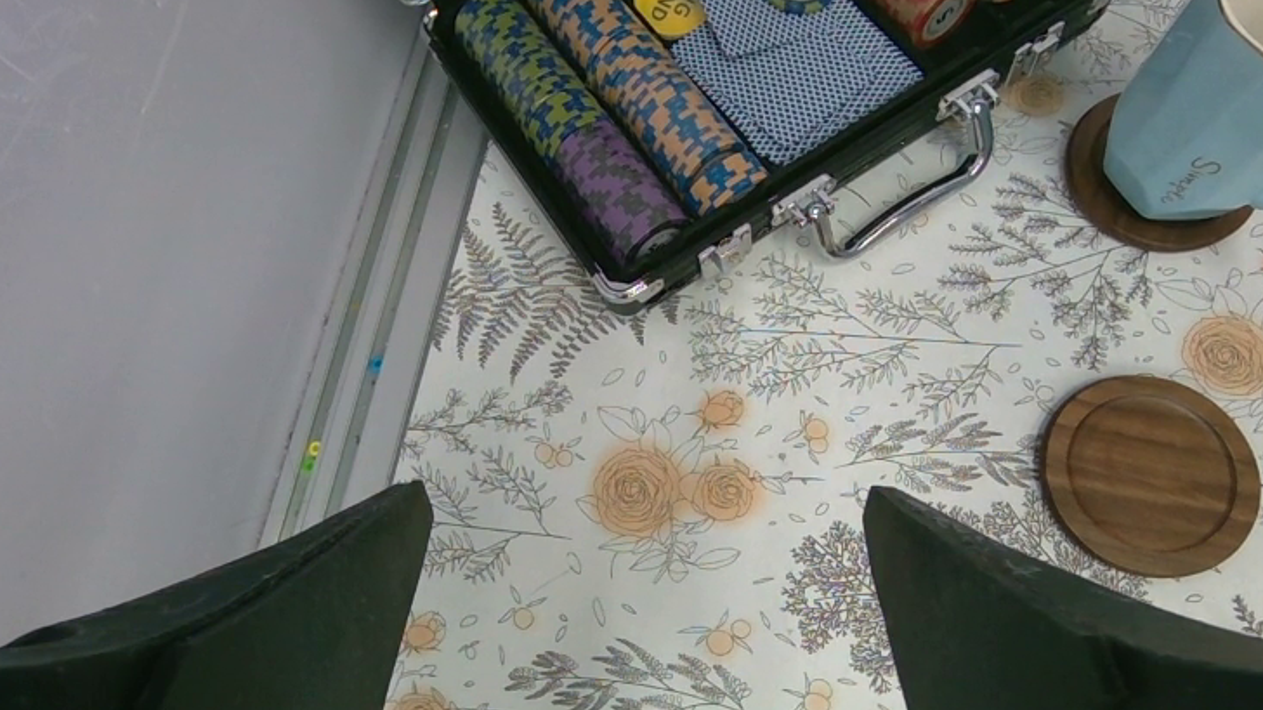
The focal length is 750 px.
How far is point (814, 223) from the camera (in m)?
0.347
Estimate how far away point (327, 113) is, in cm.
41.0
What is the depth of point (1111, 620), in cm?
8.2
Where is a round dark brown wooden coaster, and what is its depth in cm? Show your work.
Location: (1149, 453)
Opposite edges: (1042, 461), (1260, 492)
Span in pixels = √((1260 − 1042)² + (492 − 461)²) = 220 px
Actual span ≈ 9.0 cm
Distance from the camera = focal length × actual span ÷ span in pixels = 750 × 9.0 ÷ 220 = 30.7 cm
